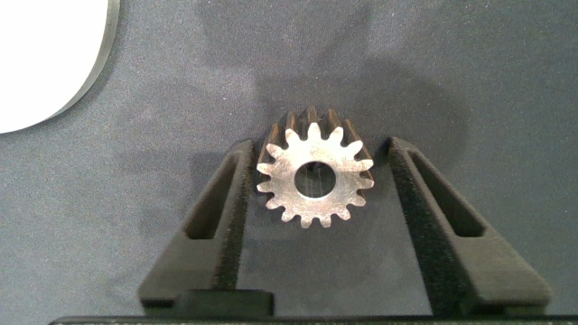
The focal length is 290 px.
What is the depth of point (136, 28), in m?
0.108
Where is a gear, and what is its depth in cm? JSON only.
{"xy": [320, 176], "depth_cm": 12.0}
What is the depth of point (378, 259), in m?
0.151
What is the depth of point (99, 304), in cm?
17.0
